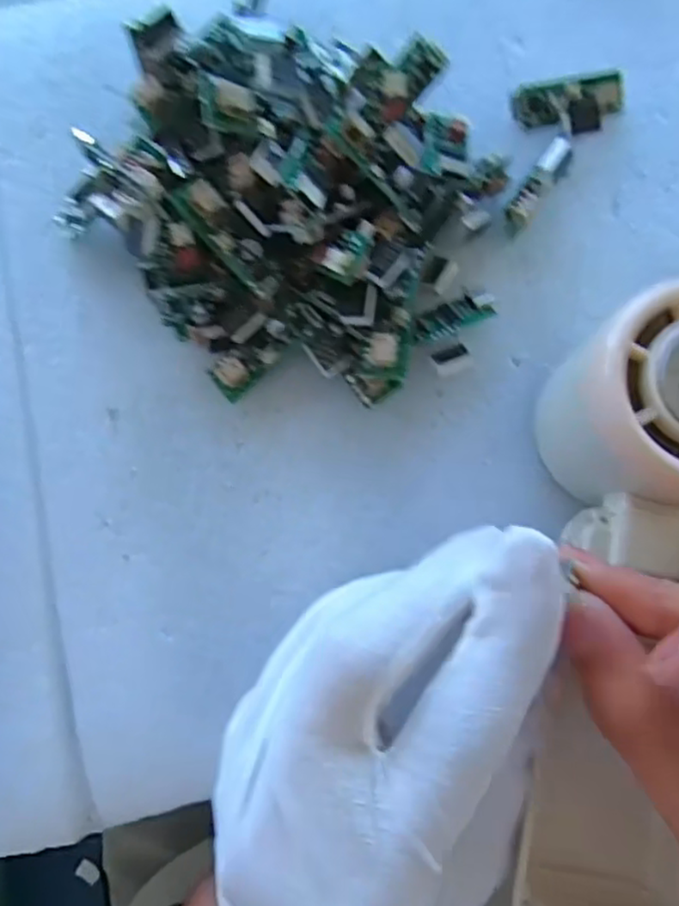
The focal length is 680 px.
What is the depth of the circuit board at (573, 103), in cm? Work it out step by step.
Opposite edges: (511, 113), (623, 97)
Physical size ≈ 3.9 cm
Size in the image = √((623 - 511)² + (113 - 97)²) = 113 px
Distance = focal length × physical size / size in the image = 680 × 3.9 / 113 = 23.5 cm
